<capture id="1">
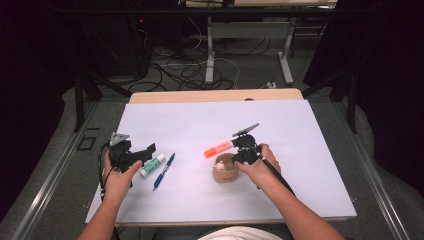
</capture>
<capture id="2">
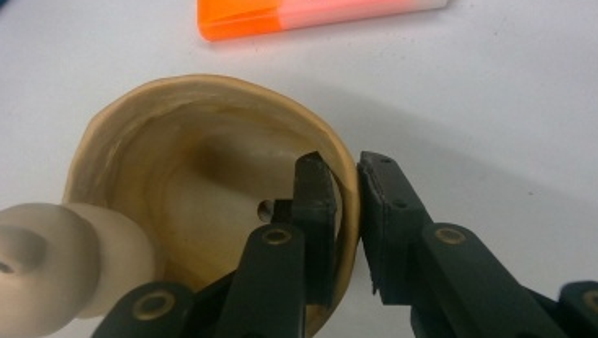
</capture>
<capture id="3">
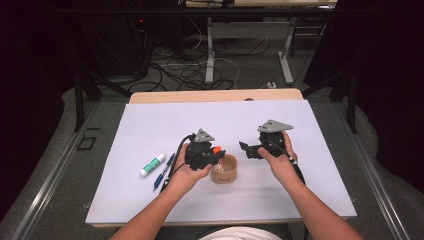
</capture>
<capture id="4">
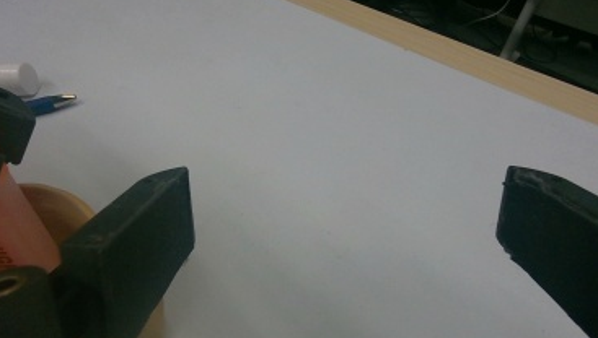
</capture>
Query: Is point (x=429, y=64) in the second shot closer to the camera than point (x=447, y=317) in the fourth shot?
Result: Yep
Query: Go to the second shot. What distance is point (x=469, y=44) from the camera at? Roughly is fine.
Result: 15 cm
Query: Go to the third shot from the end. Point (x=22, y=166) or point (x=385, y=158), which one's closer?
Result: Point (x=385, y=158)
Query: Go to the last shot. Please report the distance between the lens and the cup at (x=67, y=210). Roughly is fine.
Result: 14 cm
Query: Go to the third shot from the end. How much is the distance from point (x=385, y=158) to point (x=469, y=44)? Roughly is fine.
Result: 9 cm
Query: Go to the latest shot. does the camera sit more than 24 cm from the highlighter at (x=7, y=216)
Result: Nope
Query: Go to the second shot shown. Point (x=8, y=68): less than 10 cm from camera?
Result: Nope
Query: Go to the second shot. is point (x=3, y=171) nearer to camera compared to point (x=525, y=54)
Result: Nope
